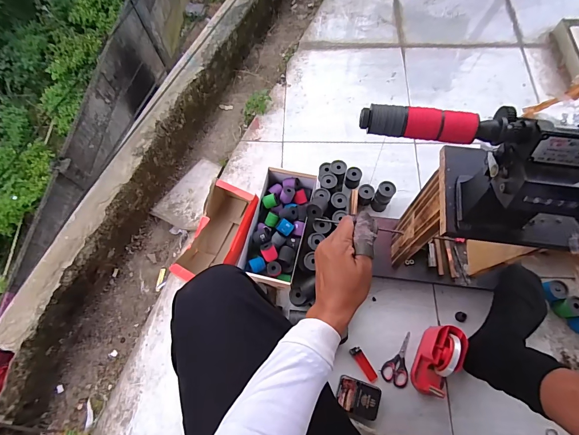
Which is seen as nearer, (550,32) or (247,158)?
(247,158)

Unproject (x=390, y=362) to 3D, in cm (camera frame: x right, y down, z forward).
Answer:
(23.6, 33.7, 75.2)

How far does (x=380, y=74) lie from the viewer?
1.08 meters

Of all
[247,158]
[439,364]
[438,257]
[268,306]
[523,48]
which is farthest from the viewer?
[523,48]

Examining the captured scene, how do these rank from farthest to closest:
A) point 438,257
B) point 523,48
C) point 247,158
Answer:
point 523,48, point 247,158, point 438,257

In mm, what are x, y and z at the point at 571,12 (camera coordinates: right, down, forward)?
(1025, -743, 1170)

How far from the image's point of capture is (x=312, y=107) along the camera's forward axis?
1041 millimetres

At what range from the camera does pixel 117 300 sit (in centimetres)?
86.5

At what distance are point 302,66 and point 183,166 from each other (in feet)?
1.74

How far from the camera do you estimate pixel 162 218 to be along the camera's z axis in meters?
0.93

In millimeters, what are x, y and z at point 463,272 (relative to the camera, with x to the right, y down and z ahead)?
(409, 130, 758)

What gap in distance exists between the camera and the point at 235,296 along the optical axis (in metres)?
0.44

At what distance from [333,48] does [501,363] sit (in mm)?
1039

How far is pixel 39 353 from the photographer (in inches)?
28.82

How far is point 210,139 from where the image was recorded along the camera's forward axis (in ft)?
3.46

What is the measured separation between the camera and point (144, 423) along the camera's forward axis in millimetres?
729

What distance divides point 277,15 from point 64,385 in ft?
4.55

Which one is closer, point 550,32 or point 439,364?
point 439,364

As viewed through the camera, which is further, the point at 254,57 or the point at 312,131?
the point at 254,57

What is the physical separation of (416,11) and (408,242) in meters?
0.99

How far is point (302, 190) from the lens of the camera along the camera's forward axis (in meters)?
0.86

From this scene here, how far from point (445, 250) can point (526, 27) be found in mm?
958

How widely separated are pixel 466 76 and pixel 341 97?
0.42 m
